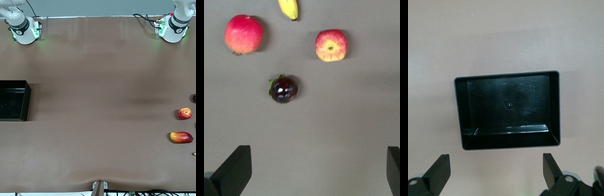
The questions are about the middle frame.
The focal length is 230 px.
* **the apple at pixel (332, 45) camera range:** 450 mm.
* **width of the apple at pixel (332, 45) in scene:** 64 mm.
